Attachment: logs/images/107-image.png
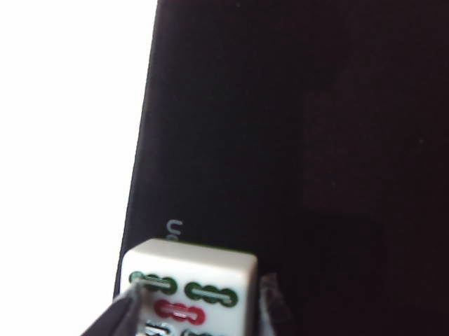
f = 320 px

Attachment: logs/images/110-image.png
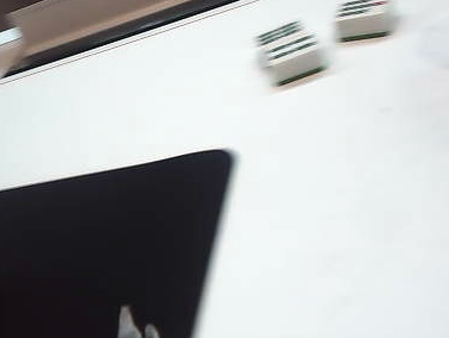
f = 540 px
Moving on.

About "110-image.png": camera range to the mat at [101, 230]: 15.5 in
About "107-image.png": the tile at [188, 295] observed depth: 3.9 in
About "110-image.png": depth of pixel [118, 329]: 12.6 in
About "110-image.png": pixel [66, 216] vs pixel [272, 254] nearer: Pixel [272, 254]
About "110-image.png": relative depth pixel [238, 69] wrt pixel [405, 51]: 3.0 in
